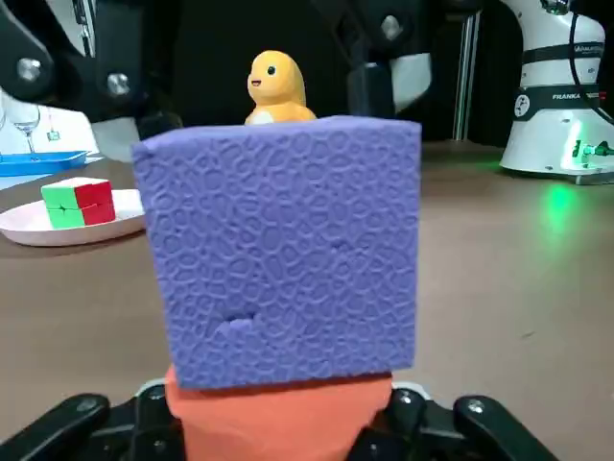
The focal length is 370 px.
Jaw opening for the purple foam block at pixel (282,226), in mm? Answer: about 59 mm
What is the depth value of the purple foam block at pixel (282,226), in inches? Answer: about 3.1 in
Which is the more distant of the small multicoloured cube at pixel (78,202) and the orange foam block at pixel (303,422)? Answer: the small multicoloured cube
